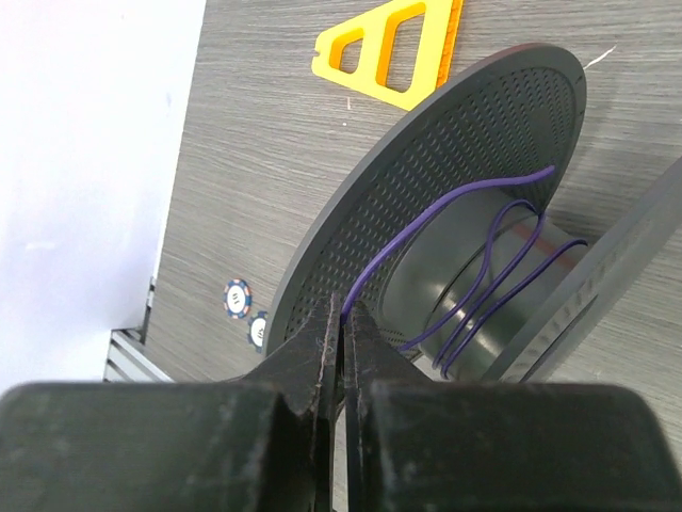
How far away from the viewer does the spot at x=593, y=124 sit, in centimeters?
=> 27.1 cm.
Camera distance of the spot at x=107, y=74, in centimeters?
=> 53.7 cm.
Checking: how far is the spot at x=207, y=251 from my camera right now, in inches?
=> 20.1 in.
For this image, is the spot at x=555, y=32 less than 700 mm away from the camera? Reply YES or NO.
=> YES.
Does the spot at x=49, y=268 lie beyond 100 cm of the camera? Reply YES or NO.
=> NO.
